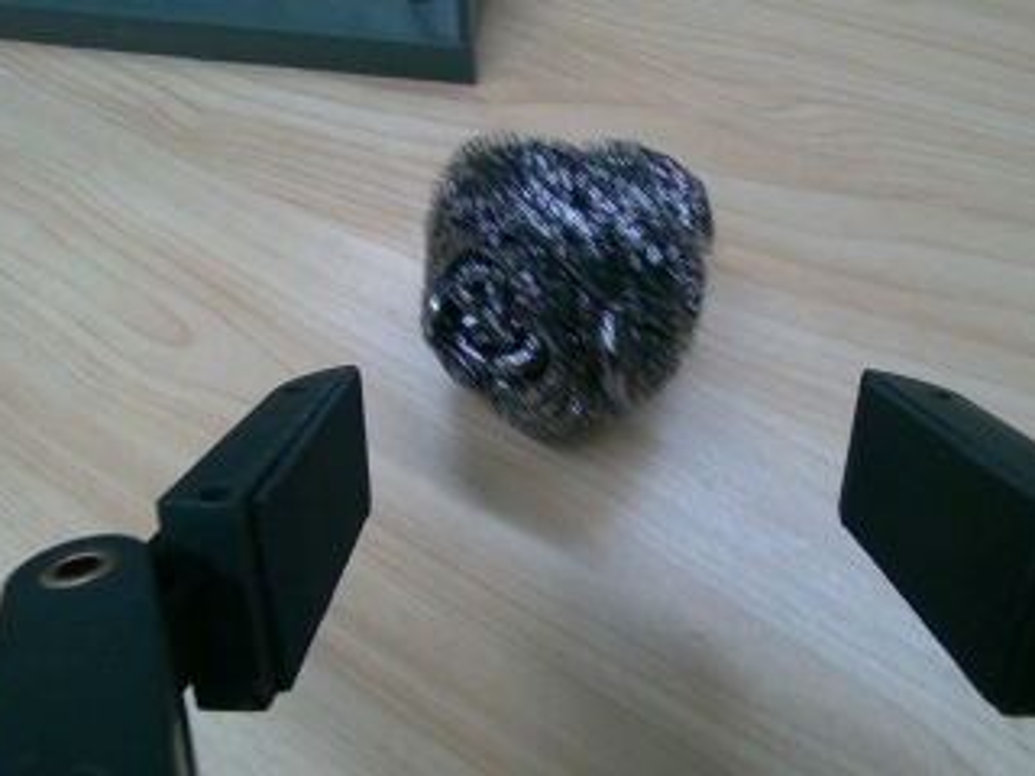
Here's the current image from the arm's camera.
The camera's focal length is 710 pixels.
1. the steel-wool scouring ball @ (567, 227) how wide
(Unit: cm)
5.0 centimeters
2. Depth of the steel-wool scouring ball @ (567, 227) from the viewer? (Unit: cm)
12.2 centimeters
